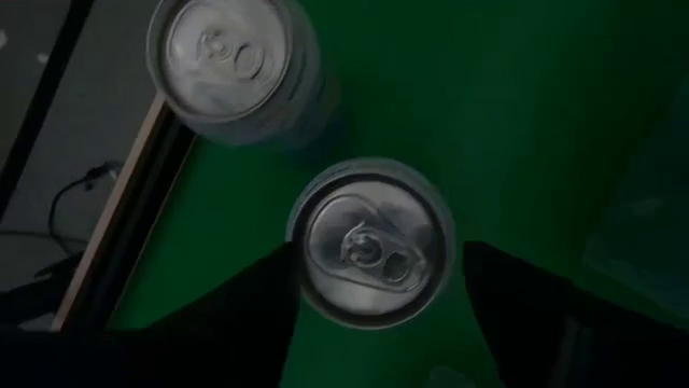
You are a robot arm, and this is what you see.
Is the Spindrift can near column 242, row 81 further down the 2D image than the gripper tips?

No.

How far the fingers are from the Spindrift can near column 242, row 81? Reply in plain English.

It measures 7.8 centimeters.

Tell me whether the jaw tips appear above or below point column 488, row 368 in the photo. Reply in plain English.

In the photo, the jaw tips are above point column 488, row 368.

